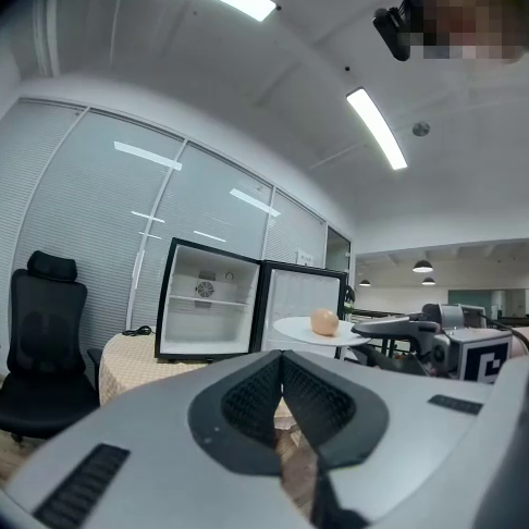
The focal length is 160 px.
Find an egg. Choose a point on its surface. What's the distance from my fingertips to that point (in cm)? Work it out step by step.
Where the fingertips would meet: at (286, 347), depth ≈ 11.0 cm
Egg: at (324, 320), depth ≈ 23.1 cm
Ahead = object depth − fingertip depth = 23.1 − 11.0 = 12.1 cm
Right of the fingertips ≈ 6.4 cm
Down from the fingertips ≈ 1.8 cm
Straight-line distance = √(ahead² + right² + down²) = √(12.1² + 6.4² + 1.8²) = 13.8 cm
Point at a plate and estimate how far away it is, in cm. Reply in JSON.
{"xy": [300, 331], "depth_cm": 23.0}
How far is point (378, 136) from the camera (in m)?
1.304
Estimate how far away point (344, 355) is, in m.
2.748
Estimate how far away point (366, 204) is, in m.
3.048
